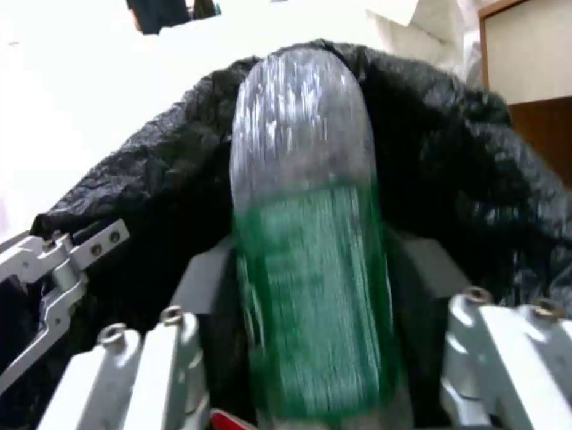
> How far is it from the point at 78,57 over to the point at 440,36? In cm, please. Round it. Don't use digits.
Sixty-eight centimetres.
> Work out whether the point at 116,226 or the point at 152,109 is the more distant one.
The point at 152,109.
> the depth at the point at 78,57? In cm, please. Round it. Don't use digits.
Forty-nine centimetres.
> what depth is the point at 440,36 at
In cm, please. Round it. Don't use digits.
Sixty-two centimetres.
> Estimate how far the point at 553,37 lies from the point at 152,109 in the physical scene. In cm, please. Round it. Don't use digits.
Seventy-three centimetres.
> What's the camera's distance to the point at 224,52? In cm, please. Round it. Don't use digits.
Fifty-four centimetres.
